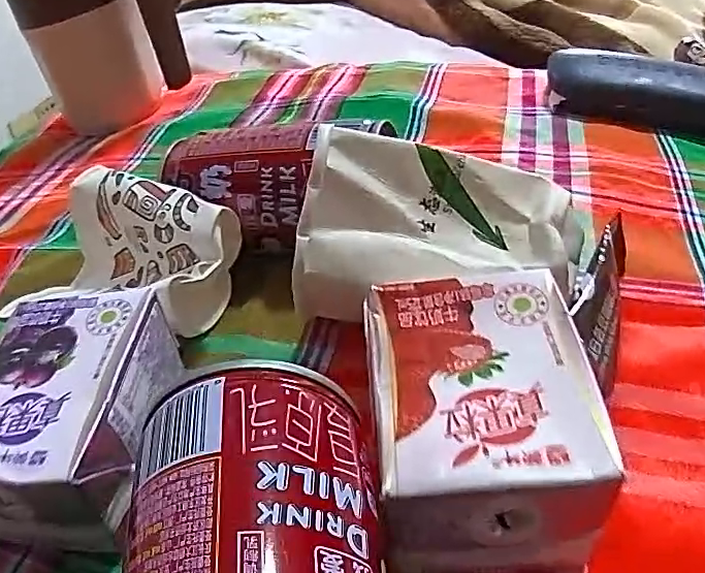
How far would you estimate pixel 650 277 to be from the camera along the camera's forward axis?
21.7 cm

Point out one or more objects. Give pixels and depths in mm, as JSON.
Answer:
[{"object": "mug", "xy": [97, 44], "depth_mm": 373}, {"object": "printed wrapper", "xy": [159, 241], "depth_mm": 218}, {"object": "dark case", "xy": [665, 96], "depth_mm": 316}, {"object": "white bag", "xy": [427, 210], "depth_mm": 185}, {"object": "purple carton", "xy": [56, 416], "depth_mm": 144}, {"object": "red carton", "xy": [489, 406], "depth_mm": 134}]

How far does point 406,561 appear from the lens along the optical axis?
5.08 inches

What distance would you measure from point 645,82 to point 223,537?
0.338m

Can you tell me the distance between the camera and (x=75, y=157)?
1.263 feet

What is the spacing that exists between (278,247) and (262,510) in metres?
0.144

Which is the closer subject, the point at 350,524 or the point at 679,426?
the point at 350,524

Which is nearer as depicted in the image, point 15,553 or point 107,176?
point 15,553

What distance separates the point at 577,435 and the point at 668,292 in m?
0.112

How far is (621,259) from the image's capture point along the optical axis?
0.207 metres

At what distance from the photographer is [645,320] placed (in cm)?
19.9

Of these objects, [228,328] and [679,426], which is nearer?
[679,426]

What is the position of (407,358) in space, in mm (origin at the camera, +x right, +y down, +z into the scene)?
(13, 17, 149)

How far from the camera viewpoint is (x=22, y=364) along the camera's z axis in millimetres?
161

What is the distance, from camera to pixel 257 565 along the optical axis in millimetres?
88

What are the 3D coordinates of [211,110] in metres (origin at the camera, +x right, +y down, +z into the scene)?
(-0.086, -0.116, 0.396)

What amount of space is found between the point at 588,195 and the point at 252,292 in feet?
0.491

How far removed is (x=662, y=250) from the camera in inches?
9.05
